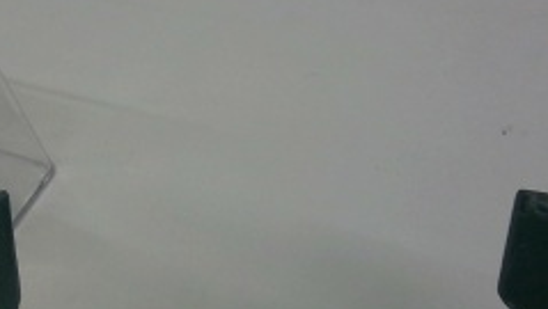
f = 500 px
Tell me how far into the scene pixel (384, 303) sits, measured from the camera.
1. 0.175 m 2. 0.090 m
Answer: 1
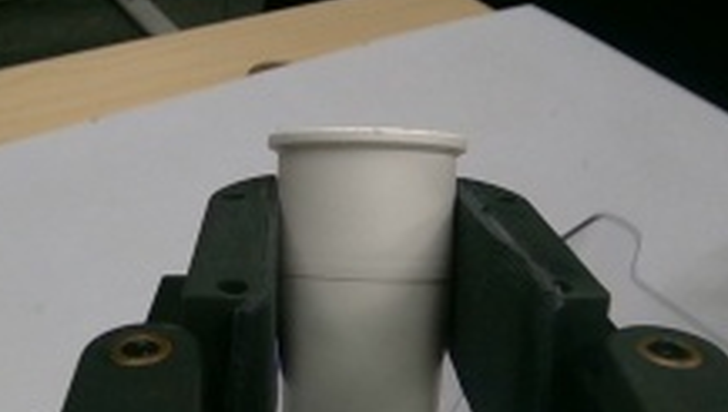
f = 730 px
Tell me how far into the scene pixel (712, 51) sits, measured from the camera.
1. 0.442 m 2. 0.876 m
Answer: 2
